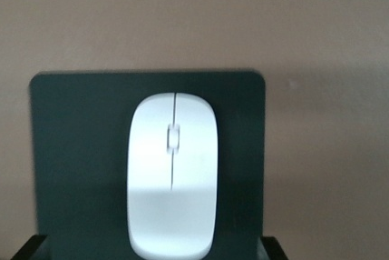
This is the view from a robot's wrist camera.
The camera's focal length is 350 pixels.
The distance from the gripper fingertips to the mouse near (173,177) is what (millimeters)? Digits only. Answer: 71
